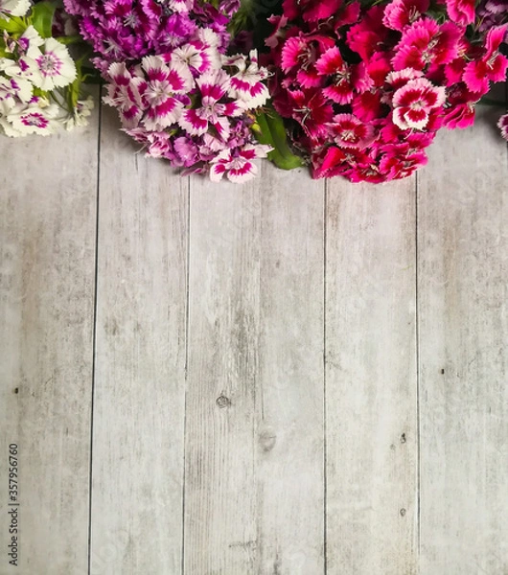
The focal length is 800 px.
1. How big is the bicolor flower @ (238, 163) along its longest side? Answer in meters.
0.025
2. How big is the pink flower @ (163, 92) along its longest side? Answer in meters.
0.024
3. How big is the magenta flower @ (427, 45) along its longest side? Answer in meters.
0.026
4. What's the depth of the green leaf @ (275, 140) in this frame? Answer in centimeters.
31.2
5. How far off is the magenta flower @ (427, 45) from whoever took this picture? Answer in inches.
10.9
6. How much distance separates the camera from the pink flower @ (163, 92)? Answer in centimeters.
28.1
